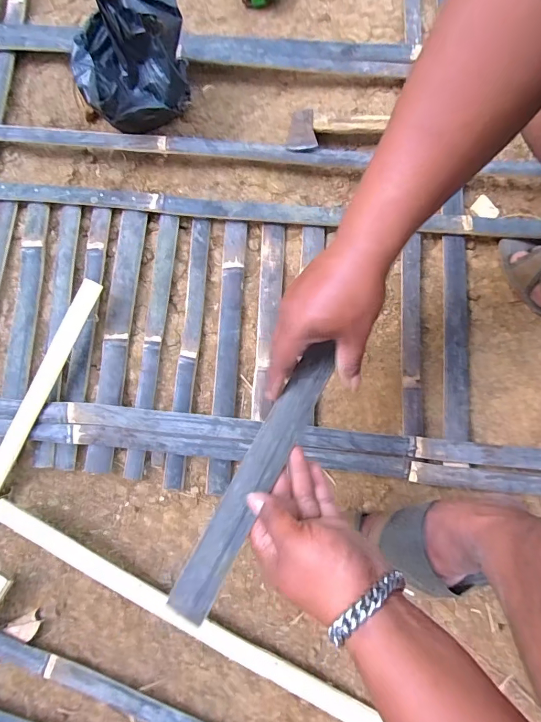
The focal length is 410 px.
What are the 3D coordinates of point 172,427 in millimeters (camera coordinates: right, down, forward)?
(-127, 86, 534)

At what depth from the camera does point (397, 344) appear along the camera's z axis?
0.585 meters

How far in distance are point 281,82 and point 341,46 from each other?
0.333 ft

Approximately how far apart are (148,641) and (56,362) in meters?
0.372

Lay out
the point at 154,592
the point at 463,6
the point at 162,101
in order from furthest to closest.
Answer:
1. the point at 162,101
2. the point at 154,592
3. the point at 463,6

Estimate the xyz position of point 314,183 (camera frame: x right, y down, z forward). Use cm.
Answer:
(6.7, -27.0, 62.5)

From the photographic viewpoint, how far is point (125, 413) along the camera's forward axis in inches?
21.13

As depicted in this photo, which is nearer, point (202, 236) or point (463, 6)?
point (463, 6)

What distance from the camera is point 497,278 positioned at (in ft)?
1.936

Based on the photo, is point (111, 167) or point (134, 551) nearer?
point (134, 551)

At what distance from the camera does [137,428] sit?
1.758 feet

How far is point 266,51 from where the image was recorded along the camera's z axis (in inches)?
24.81

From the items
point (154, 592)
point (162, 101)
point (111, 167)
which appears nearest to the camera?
point (154, 592)

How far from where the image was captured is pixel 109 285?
600 mm

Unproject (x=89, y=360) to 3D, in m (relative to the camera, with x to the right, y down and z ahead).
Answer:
(-0.255, -0.001, 0.577)

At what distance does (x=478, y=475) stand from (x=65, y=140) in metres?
0.747

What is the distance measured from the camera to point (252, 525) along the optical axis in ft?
1.133

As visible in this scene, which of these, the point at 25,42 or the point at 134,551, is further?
the point at 25,42

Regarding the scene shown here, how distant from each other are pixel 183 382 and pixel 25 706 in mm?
427

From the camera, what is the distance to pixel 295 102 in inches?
25.74

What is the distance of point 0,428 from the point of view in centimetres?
54.7

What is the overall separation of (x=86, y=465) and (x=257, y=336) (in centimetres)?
28.8

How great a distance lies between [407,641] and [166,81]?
25.99 inches
